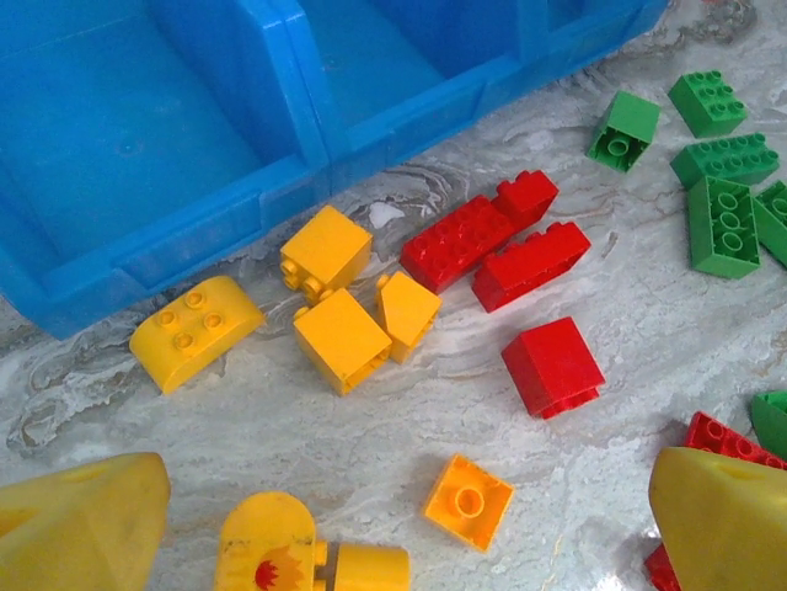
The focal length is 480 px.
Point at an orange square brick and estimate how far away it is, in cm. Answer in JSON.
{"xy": [469, 500], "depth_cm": 22.0}
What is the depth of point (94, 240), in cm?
27.2
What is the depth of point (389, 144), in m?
0.275
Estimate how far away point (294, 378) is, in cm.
25.4
